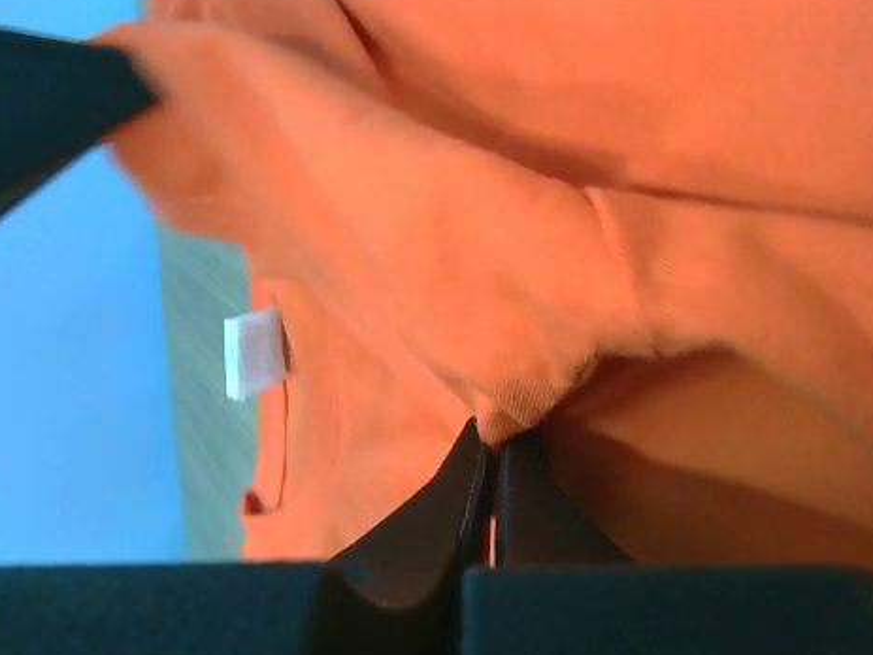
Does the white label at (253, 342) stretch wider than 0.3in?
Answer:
Yep
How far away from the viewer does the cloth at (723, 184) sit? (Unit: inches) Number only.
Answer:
4.0
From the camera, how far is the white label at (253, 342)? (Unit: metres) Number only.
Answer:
0.246
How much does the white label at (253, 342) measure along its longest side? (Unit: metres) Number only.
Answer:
0.027
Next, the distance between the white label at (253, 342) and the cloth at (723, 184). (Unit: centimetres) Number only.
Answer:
18.9
